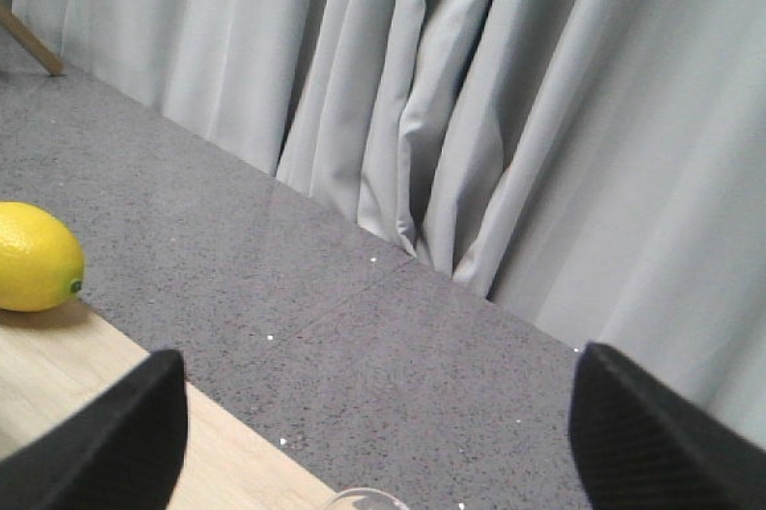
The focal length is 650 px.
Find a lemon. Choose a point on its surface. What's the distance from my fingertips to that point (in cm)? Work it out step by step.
Where the fingertips would meet: at (393, 391), depth ~ 11.7 cm
Lemon: at (21, 255), depth ~ 39.0 cm
Forward = object depth - fingertip depth = 39.0 - 11.7 = 27.3 cm
Right of the fingertips ~ -22.0 cm
Down from the fingertips ~ -0.8 cm
Straight-line distance = sqrt(forward**2 + right**2 + down**2) = sqrt(27.3**2 + (-22.0)**2 + (-0.8)**2) = 35.1 cm
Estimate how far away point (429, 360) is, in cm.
54.3
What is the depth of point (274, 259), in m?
0.610
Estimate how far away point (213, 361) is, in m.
0.463
